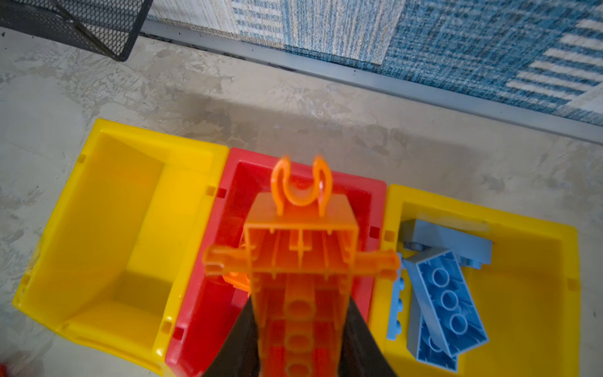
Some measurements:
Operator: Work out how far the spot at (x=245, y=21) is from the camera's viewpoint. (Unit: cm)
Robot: 27.6 centimeters
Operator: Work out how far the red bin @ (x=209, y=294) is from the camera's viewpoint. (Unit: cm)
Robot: 15.5 centimeters
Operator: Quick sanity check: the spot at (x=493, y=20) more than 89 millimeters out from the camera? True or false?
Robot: true
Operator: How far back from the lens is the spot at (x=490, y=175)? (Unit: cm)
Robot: 22.3 centimeters
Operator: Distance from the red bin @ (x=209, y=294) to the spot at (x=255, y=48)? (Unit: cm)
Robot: 29.4 centimeters
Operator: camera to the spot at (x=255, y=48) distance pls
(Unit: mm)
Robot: 300 millimeters
